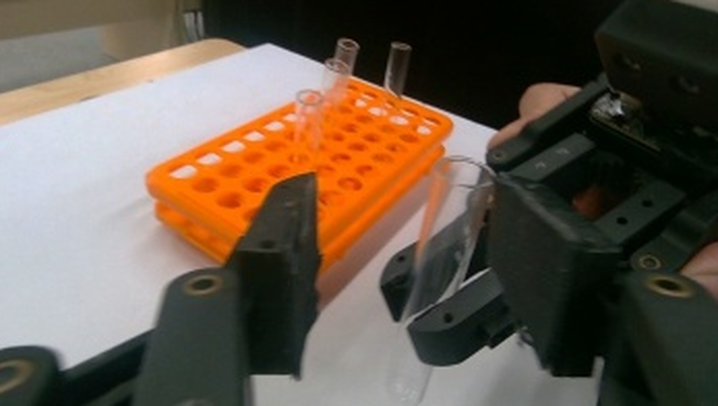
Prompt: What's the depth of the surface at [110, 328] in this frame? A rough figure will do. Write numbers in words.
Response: two hundred fifty millimetres

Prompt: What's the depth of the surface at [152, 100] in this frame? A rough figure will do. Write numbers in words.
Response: four hundred fifty-nine millimetres

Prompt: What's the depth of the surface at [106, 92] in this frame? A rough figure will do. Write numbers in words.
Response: four hundred ninety-seven millimetres

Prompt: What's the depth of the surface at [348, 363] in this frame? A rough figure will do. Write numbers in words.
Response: two hundred fifty-five millimetres

